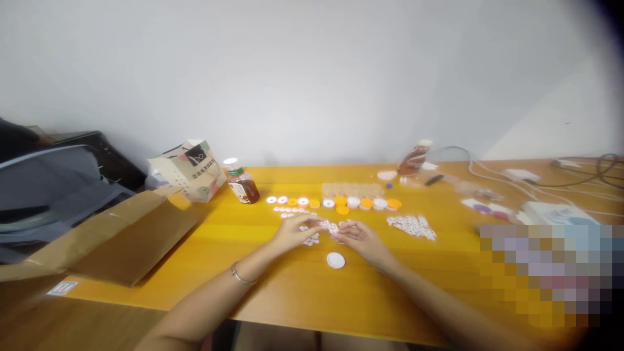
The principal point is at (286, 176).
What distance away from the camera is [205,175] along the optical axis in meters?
0.51

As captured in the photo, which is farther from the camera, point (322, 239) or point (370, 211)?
point (370, 211)

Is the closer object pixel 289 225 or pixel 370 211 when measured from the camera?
pixel 289 225

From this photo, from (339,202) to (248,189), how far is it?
0.910 ft

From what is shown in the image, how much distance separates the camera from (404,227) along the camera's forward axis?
37.4 centimetres

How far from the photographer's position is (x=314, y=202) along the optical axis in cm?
47.2

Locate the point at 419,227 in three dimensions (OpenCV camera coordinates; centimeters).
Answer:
(32.2, 16.5, 37.1)

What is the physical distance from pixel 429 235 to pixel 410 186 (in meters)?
0.21

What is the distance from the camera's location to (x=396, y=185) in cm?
50.6

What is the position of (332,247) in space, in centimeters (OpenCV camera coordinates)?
(10.6, 21.7, 35.4)

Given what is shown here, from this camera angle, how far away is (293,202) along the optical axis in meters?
0.48

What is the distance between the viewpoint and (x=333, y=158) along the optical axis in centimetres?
116.4

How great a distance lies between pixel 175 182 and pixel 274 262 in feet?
1.33

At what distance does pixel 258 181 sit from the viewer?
0.63 metres

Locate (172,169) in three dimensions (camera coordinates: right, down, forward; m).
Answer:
(-0.320, -0.024, 0.430)

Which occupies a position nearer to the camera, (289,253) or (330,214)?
(289,253)

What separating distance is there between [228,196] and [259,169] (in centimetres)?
22.5

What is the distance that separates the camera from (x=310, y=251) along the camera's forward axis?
34.7 centimetres

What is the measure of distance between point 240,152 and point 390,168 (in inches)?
46.04

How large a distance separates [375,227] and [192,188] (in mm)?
540

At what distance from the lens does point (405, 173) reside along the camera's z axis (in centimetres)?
56.0

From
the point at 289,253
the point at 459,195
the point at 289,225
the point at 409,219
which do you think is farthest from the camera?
the point at 459,195

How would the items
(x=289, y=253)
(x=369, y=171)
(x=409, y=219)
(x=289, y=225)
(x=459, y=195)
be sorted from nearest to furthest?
1. (x=289, y=225)
2. (x=289, y=253)
3. (x=409, y=219)
4. (x=459, y=195)
5. (x=369, y=171)
